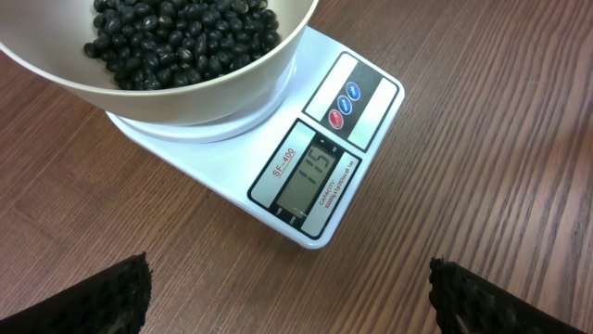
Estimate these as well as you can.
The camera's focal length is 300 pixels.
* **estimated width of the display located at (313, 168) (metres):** 0.020
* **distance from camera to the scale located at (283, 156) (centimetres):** 20.8
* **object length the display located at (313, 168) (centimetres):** 5.0
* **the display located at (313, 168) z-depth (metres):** 0.210
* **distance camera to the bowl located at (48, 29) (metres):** 0.171
